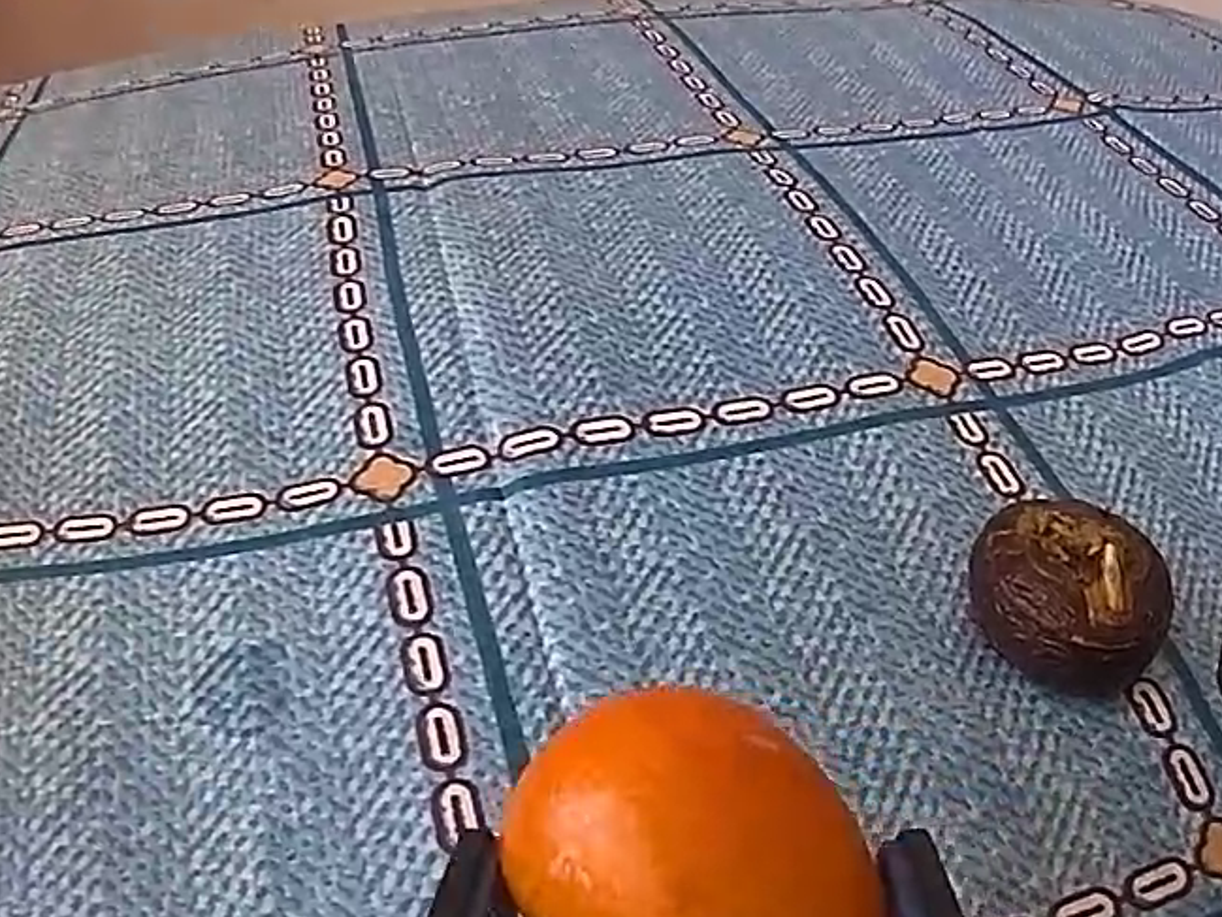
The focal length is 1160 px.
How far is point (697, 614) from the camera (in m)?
0.217
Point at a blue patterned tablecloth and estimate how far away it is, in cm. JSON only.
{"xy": [136, 661], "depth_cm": 19.7}
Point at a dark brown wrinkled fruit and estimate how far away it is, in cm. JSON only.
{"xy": [1072, 595], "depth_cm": 19.8}
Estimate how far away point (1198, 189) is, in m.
0.337
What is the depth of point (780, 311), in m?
0.279
